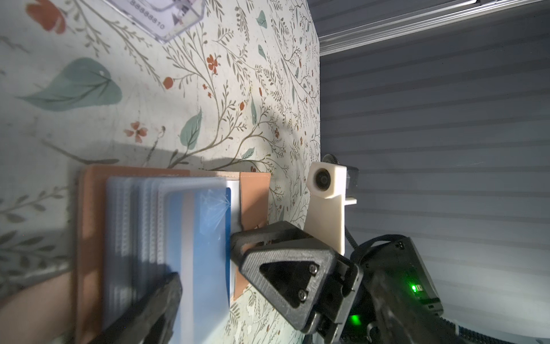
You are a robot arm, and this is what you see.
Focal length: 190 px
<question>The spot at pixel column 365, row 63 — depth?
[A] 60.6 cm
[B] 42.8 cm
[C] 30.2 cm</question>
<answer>[A] 60.6 cm</answer>
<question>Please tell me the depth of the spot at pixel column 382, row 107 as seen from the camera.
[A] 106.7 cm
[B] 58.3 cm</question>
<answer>[B] 58.3 cm</answer>
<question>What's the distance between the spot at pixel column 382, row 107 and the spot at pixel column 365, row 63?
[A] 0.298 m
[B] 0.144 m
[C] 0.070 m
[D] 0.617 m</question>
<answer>[B] 0.144 m</answer>
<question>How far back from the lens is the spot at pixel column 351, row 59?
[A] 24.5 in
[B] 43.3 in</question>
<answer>[A] 24.5 in</answer>
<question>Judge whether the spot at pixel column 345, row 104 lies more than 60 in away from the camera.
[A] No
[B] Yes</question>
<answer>[A] No</answer>
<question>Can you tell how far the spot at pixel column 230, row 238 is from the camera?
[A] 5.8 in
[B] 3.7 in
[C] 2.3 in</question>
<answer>[A] 5.8 in</answer>
